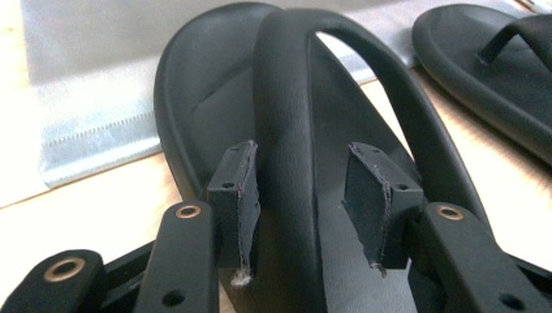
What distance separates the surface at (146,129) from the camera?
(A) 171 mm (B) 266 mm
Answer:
A
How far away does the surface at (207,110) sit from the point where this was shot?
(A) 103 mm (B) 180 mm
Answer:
B
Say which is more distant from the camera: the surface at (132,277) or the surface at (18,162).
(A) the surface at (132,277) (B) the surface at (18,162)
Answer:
B
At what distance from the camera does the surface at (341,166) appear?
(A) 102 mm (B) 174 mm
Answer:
B
